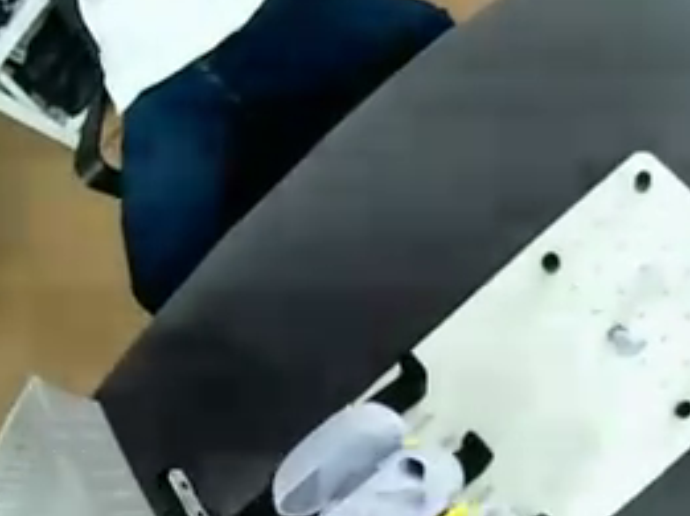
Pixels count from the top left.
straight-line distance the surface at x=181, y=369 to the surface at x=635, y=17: 17.9 inches
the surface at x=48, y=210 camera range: 76.8 inches
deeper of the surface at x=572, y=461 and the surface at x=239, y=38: the surface at x=239, y=38
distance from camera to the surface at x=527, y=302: 13.0 inches
